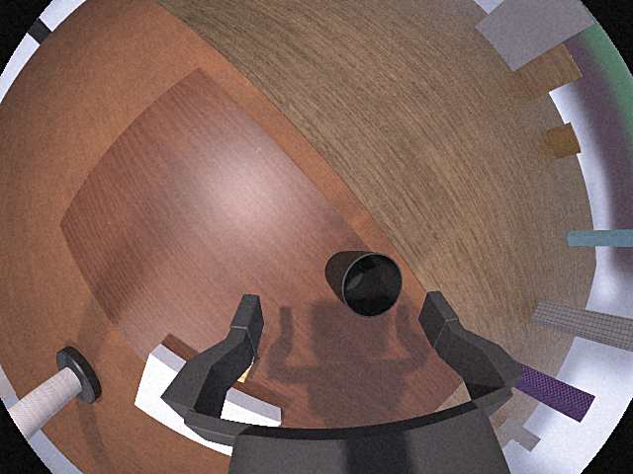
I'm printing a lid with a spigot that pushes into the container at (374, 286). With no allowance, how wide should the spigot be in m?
0.04
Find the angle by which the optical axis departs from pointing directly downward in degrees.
9
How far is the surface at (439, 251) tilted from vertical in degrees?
90
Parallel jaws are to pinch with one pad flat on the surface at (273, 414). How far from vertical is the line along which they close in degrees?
89
